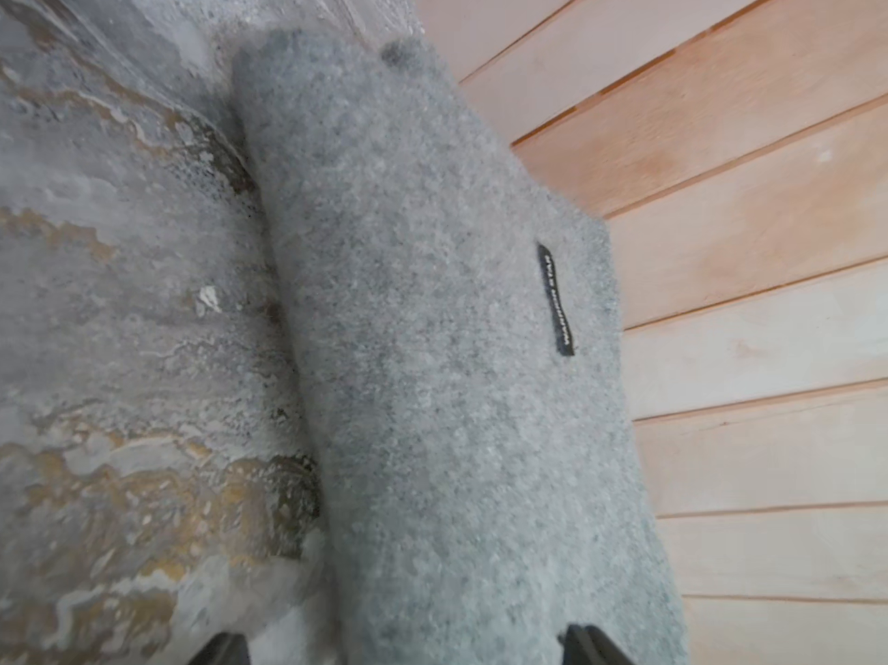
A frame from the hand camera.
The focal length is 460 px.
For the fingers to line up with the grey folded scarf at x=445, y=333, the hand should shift one centimetre right.
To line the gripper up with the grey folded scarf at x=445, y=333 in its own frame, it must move four centimetres up.
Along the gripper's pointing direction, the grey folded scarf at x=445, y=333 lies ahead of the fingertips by six centimetres.
